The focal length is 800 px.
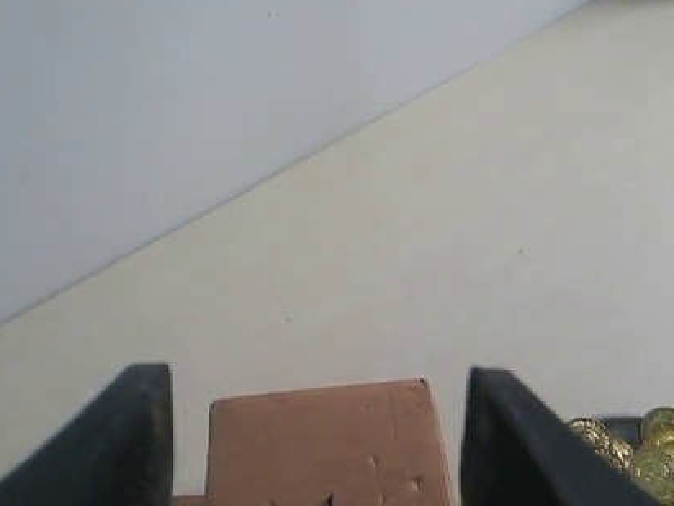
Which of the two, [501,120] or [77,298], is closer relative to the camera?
[77,298]

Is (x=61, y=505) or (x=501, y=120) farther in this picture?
(x=501, y=120)

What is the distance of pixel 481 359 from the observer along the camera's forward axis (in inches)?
24.34

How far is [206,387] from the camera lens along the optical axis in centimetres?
62.9

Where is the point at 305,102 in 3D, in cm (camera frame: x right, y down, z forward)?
(-3.0, -14.2, 74.9)

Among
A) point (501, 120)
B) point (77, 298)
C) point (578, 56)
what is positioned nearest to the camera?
point (77, 298)

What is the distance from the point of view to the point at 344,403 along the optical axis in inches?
18.94

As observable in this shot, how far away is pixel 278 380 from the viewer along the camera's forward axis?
0.625 meters

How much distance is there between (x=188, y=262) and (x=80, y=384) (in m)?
0.140

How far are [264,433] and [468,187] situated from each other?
355 millimetres

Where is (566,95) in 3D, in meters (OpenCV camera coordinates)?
(0.232, -0.159, 0.813)

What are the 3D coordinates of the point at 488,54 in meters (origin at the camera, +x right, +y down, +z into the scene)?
(0.164, -0.214, 0.866)

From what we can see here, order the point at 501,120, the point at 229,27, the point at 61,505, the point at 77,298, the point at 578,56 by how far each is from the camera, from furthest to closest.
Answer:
1. the point at 578,56
2. the point at 501,120
3. the point at 77,298
4. the point at 229,27
5. the point at 61,505

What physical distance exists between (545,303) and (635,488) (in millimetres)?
575

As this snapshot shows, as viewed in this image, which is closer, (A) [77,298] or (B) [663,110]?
(A) [77,298]

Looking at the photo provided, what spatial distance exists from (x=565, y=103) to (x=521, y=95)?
0.044m

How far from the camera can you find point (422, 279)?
67.7 centimetres

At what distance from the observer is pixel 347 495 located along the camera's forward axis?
0.443 m

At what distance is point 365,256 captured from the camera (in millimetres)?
700

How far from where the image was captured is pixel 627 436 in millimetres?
552

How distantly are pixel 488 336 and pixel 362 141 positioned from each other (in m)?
0.263

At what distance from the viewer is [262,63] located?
68.6 cm

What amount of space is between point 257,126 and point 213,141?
0.150ft
